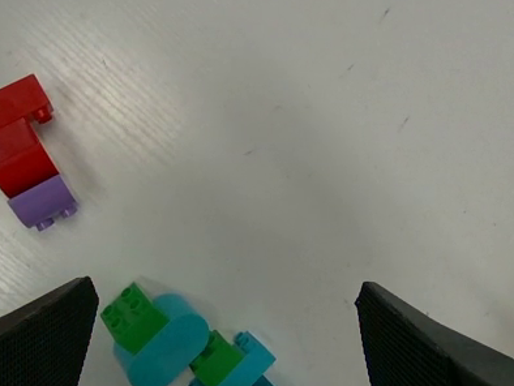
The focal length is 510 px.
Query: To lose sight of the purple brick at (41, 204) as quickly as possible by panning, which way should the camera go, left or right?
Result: right
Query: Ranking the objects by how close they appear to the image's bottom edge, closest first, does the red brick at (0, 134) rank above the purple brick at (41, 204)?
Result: no
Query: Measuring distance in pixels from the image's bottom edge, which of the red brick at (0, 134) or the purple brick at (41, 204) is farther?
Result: the red brick
